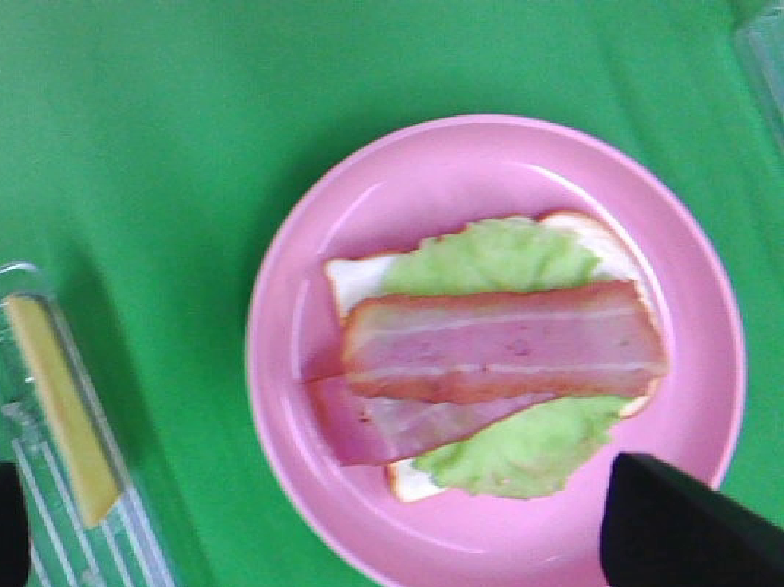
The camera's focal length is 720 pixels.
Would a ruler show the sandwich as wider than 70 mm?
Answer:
Yes
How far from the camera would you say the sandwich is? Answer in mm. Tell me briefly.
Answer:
Depth: 299 mm.
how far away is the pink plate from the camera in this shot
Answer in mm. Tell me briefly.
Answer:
315 mm.
